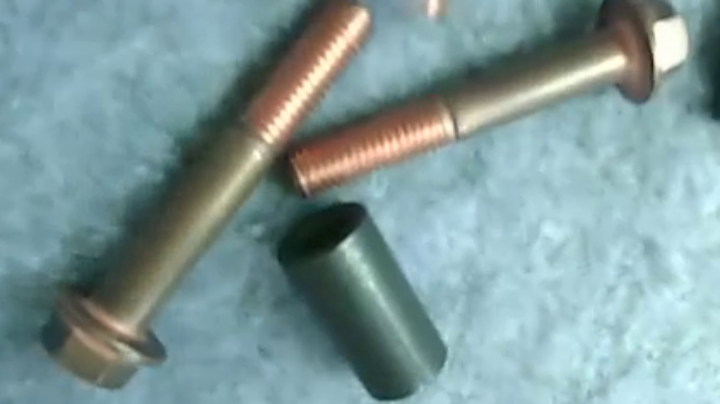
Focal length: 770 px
* **length estimate for the black sleeve at column 361, row 300:** 4cm
